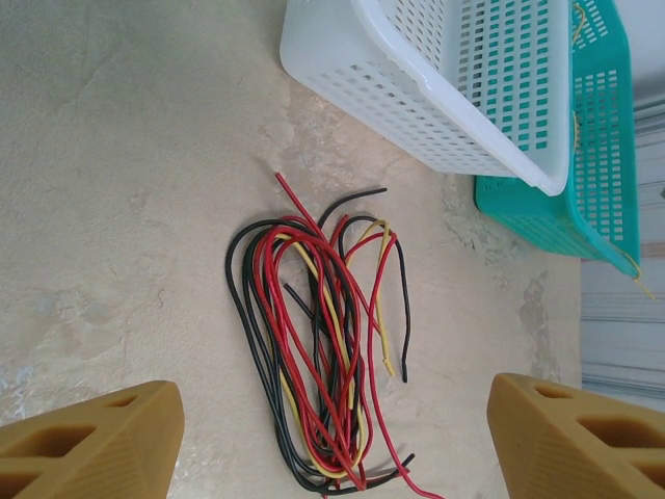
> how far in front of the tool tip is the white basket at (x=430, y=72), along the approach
144 mm or so.
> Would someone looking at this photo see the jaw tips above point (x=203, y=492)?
Yes.
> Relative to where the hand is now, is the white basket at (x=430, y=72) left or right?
Should be right.
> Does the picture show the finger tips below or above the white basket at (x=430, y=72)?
In the picture, the finger tips are below the white basket at (x=430, y=72).
